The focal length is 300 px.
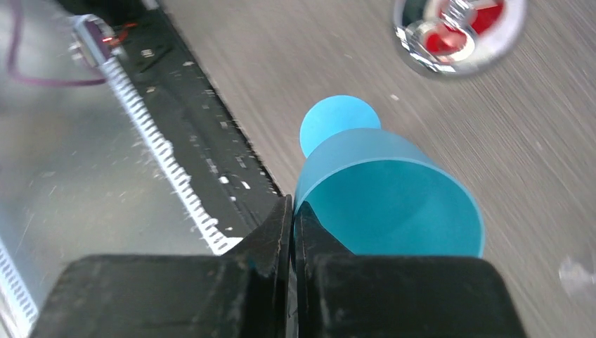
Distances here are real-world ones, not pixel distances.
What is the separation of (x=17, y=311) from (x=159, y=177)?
14.47 inches

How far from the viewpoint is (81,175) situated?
484mm

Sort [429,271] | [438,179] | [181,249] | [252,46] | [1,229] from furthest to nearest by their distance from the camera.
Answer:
[1,229], [181,249], [252,46], [438,179], [429,271]

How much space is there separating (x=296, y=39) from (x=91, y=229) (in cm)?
43.3

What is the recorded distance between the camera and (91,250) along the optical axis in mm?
483

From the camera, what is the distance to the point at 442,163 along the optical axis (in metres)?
0.374

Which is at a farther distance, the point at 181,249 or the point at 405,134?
the point at 181,249

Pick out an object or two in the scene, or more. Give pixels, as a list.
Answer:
- blue wine glass (393, 186)

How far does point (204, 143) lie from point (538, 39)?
43.8 cm

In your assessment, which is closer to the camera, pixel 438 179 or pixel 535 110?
pixel 438 179

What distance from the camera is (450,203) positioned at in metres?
0.142

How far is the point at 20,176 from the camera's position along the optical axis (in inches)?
20.13

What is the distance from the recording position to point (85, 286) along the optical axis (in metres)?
0.032

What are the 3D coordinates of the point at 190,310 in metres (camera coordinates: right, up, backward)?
(-0.011, -0.014, -0.031)

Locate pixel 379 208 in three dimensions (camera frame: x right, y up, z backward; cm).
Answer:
(4.5, -2.2, -17.3)

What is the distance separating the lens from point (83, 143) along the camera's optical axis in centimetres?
48.2

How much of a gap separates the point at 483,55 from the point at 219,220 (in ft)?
1.291

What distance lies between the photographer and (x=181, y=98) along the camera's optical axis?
445 millimetres
